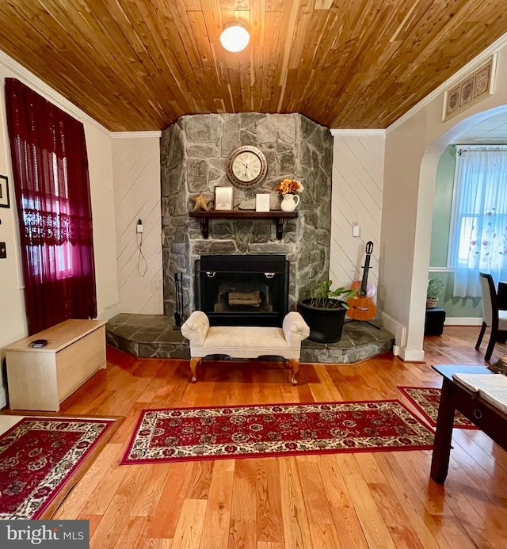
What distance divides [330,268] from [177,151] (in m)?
2.39

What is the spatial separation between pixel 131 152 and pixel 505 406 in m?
4.25

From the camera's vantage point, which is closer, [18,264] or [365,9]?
[365,9]

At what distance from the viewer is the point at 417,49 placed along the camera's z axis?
6.76ft

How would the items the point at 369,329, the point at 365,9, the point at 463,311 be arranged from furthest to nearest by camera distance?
the point at 463,311
the point at 369,329
the point at 365,9

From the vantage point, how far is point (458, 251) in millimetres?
4242

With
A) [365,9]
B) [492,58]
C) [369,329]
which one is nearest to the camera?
[365,9]

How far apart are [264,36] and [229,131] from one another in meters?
1.42

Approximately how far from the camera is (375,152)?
3.76 m

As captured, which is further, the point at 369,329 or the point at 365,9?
the point at 369,329

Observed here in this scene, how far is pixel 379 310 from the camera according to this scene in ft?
12.7

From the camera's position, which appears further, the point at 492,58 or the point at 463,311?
the point at 463,311

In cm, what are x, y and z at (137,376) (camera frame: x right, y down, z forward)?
(-110, 97, 279)

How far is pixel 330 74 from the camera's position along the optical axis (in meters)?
2.40

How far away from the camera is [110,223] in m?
3.82

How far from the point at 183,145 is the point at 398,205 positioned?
2563 mm

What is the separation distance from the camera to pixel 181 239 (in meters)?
3.57

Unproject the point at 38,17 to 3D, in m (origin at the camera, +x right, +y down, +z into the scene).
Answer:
(-1.30, -1.56, 1.79)

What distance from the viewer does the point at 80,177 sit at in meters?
3.11

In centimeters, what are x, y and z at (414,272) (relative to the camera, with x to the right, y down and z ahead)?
(167, -2, 306)

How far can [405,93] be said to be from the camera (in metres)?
2.73

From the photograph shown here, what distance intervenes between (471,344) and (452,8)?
139 inches

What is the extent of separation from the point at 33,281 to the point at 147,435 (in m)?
1.60
